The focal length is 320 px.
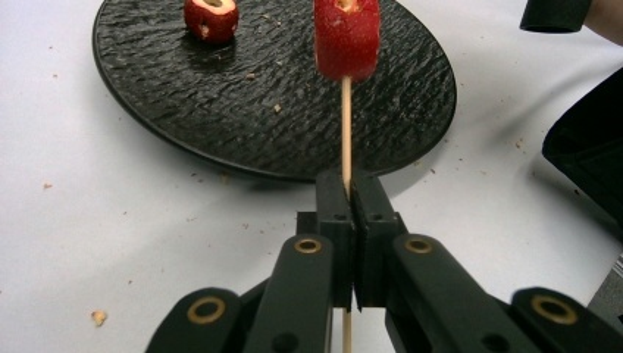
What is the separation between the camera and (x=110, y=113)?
0.524 ft

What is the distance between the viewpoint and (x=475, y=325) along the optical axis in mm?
48

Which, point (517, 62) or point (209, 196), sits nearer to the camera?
point (209, 196)

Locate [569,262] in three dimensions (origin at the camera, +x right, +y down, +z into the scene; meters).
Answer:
(0.136, 0.045, 0.167)

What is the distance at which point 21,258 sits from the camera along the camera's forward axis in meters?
0.116

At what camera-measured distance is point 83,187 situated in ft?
0.445

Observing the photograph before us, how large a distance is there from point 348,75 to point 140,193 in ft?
0.344

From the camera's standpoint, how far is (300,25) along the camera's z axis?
22.3 cm

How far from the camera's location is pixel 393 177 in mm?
175

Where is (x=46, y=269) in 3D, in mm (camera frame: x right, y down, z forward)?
(-97, 34, 116)

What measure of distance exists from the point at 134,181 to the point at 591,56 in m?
0.416

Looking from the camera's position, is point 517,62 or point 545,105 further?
point 517,62

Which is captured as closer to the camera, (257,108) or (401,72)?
(257,108)

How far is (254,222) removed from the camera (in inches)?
5.63

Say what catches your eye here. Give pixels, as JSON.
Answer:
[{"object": "skewer", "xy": [346, 124]}]

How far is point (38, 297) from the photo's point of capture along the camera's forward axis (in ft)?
0.362

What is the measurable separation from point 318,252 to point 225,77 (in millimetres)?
139

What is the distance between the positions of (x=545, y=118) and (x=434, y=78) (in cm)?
10.6
